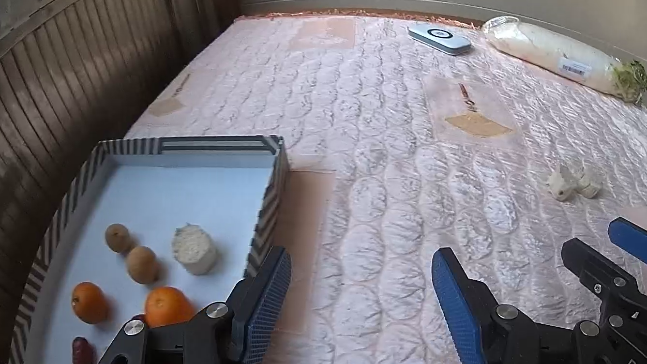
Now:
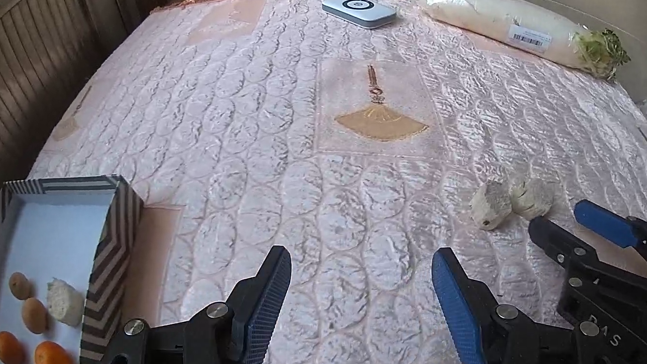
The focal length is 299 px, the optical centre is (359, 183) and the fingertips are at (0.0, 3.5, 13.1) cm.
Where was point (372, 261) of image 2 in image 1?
[491, 214]
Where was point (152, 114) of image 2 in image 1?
[275, 101]
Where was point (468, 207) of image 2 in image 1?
[547, 184]
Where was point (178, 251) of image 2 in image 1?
[334, 204]
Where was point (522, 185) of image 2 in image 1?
[581, 171]
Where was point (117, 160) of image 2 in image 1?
[246, 133]
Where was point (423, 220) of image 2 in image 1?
[520, 190]
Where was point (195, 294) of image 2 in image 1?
[355, 236]
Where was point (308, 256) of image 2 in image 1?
[446, 209]
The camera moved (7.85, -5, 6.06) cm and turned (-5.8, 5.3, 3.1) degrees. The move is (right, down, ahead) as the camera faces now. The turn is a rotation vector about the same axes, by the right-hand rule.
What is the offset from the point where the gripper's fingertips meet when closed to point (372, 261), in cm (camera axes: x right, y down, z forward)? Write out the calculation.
Match in image 1: (491, 214)
Lens distortion: too large to triangulate
Depth ≈ 17.5 cm
Right of the camera = (x − centre x) × depth ÷ focal length = (372 − 359) × 17.5 ÷ 299 = 0.8 cm
Down from the camera = (y − centre y) × depth ÷ focal length = (261 − 183) × 17.5 ÷ 299 = 4.6 cm
Offset = (right, down, depth) − fingertips = (0.8, 4.6, 17.5) − (0.0, 3.5, 13.1) = (0.8, 1.1, 4.4) cm
Is that point where the fingertips would close? no
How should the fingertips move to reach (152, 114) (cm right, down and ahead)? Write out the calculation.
Match in image 1: (275, 101)
Lens distortion: too large to triangulate
Depth ≈ 24.1 cm
Right of the camera ≈ -20.8 cm
Down from the camera ≈ -6.8 cm
Offset = (right, down, depth) − fingertips = (-20.8, -6.8, 24.1) − (0.0, 3.5, 13.1) = (-20.8, -10.3, 11.0) cm
Is that point where the fingertips would close? no
